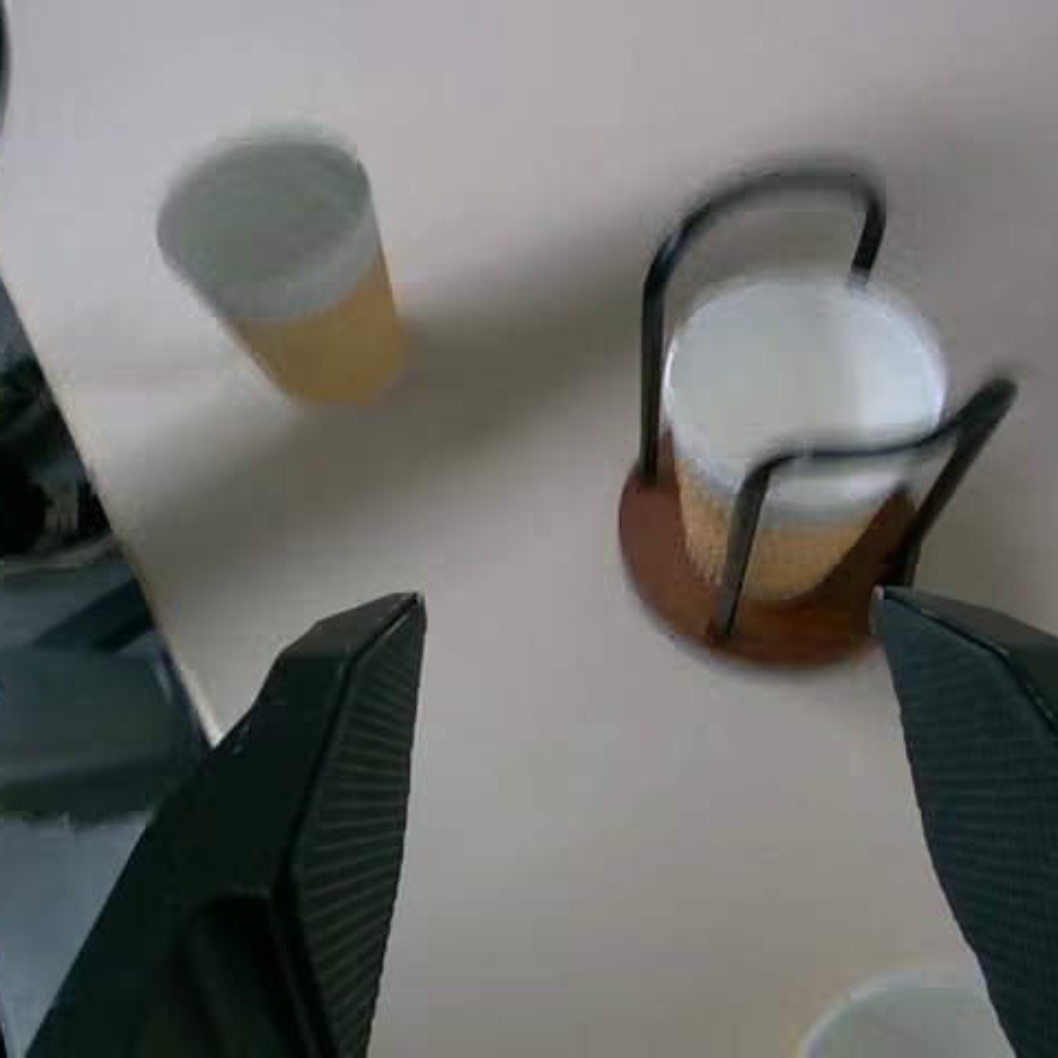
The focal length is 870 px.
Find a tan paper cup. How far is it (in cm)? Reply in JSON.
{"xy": [267, 225], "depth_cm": 31.4}
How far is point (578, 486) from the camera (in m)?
0.333
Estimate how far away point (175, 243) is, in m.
0.294
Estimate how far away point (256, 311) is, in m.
0.288
